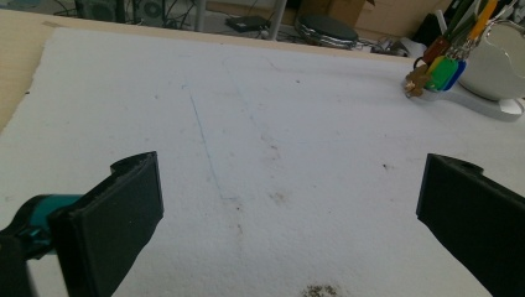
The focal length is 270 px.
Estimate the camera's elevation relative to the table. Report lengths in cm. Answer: 15.8 centimetres
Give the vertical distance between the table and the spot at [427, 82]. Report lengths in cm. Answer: 2.6 centimetres
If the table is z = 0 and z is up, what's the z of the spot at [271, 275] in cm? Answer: 0.0 centimetres
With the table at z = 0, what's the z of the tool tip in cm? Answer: 8.1 centimetres
